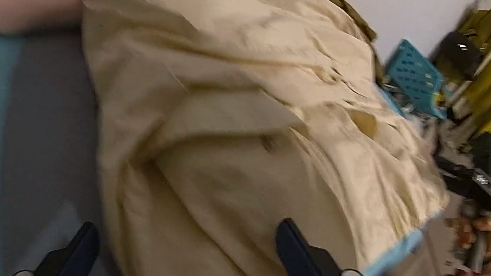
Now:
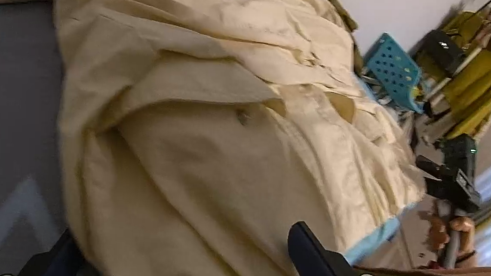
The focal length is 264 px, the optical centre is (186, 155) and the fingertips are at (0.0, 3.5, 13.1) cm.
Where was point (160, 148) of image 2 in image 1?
[193, 178]
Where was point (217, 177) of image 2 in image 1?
[246, 204]
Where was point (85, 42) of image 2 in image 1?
[118, 77]
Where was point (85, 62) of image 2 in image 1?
[119, 98]
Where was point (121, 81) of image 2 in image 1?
[154, 116]
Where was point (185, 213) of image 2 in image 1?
[216, 238]
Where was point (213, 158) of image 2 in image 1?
[241, 186]
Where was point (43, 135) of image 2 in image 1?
[82, 165]
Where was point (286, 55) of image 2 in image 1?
[308, 73]
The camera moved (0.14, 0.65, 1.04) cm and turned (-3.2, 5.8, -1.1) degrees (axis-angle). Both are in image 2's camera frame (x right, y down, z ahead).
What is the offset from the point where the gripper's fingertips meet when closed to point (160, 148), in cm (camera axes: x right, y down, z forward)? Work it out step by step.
Match in image 1: (193, 178)
Lens distortion: small
With the camera's turn undone = (193, 178) rotated by (3.2, -5.8, 1.1) degrees = (166, 163)
Disparity in y = 163 − 148 = 15 px
Pixels from centre = 163 − 155 = 8 px
Depth = (focal length × move down − pixels from centre × move ahead) / disparity = (264 × 0.65 − 8 × 1.04) / 15 = (171.6 − 8.32) / 15 = 163.28 / 15 = 10.9 cm
Right of the camera = (x − centre x) × depth / focal length = (160 − 186) × 10.9 / 264 = -1.1 cm
Down from the camera = (y − centre y) × depth / focal length = (148 − 155) × 10.9 / 264 = -0.3 cm
From the fingertips = (right, down, depth) − fingertips = (-1.1, -0.3, 10.9) − (0.0, 3.5, 13.1) = (-1.1, -3.8, -2.2) cm
Between the fingers? no
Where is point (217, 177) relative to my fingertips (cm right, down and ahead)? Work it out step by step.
Match in image 1: (246, 204)
Lens distortion: too large to triangulate
Estimated depth ≈ 11.1 cm
Right of the camera = (x − centre x) × depth / focal length = (217 − 186) × 11.1 / 264 = 1.3 cm
Down from the camera = (y − centre y) × depth / focal length = (177 − 155) × 11.1 / 264 = 0.9 cm
From the fingertips = (right, down, depth) − fingertips = (1.3, 0.9, 11.1) − (0.0, 3.5, 13.1) = (1.3, -2.6, -2.0) cm
Between the fingers? no
